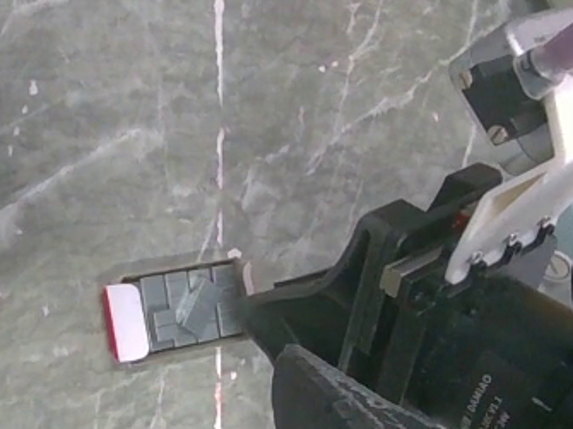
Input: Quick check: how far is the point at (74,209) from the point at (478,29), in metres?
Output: Somewhere around 0.317 m.
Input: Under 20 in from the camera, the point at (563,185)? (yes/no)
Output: yes
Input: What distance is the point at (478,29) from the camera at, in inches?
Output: It's roughly 20.7 in from the lens.
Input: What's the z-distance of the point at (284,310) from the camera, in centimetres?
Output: It's 31.0 cm away.
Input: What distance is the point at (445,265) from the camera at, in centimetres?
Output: Close to 24.4 cm.
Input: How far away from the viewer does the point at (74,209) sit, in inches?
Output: Roughly 12.6 in from the viewpoint.
